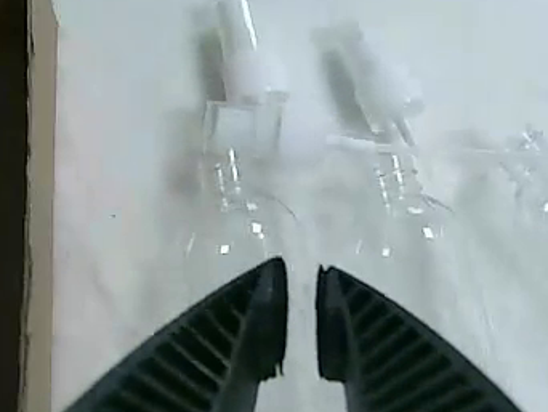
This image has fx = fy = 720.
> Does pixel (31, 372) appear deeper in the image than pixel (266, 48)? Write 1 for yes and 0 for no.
0
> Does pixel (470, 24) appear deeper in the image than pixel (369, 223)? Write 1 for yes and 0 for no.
1
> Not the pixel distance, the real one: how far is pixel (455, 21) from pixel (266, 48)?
distance from pixel (455, 21) to pixel (266, 48) is roughly 91 mm
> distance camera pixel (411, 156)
Pixel (411, 156) has a depth from the camera of 293 mm.
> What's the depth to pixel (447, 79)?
From the viewpoint of this photo, pixel (447, 79) is 313 mm away.
